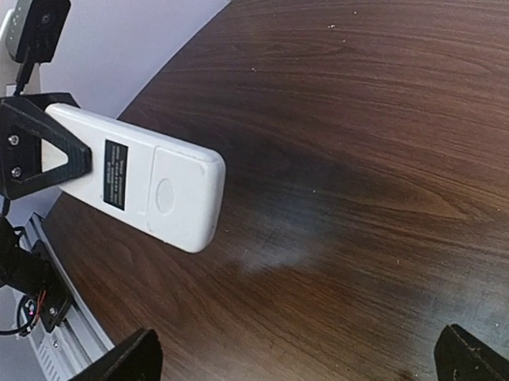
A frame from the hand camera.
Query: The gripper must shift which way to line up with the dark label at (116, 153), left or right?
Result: Left
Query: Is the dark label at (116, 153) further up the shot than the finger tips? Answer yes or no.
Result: Yes
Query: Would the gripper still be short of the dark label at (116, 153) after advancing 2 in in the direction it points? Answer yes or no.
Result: Yes
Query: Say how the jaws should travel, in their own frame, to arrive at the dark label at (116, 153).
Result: Left by 3.7 in; up by 1.4 in; forward by 3.3 in
